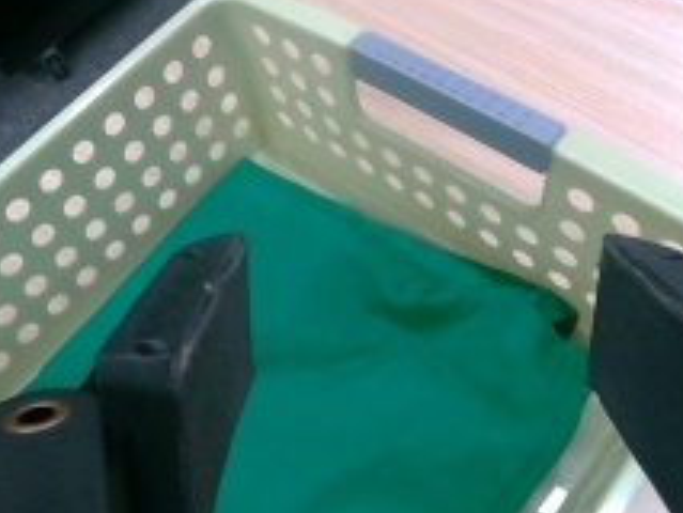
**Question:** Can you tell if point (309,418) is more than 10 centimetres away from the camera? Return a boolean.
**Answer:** True

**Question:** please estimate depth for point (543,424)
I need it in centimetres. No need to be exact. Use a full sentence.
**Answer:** Seen from the camera, point (543,424) lies at a depth of 21 centimetres.

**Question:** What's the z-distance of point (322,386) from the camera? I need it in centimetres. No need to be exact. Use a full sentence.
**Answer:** The camera is separated from point (322,386) by 25 centimetres.

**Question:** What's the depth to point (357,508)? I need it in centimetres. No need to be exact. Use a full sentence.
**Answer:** In camera coordinates, point (357,508) has a depth of 21 centimetres.

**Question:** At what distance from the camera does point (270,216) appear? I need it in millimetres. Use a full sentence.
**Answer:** Relative to the camera, point (270,216) sits at a depth of 277 millimetres.

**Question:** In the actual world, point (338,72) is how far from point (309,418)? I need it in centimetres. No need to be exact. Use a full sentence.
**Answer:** The distance separating point (338,72) and point (309,418) is roughly 12 centimetres.

